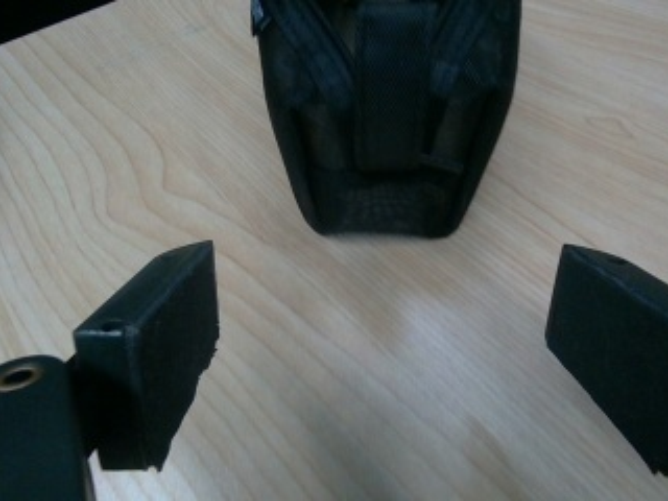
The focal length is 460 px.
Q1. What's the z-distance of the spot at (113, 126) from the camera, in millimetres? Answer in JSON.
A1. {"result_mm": 227}

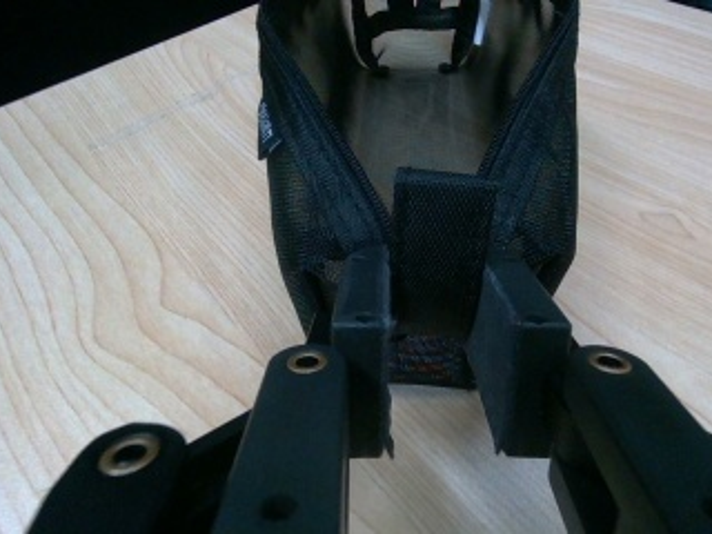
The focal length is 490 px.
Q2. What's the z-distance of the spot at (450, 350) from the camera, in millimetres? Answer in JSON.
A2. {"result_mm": 121}

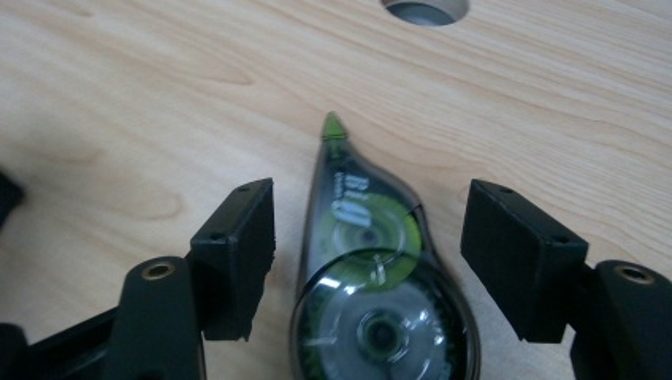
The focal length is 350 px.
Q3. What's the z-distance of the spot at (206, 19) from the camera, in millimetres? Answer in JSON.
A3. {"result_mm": 174}

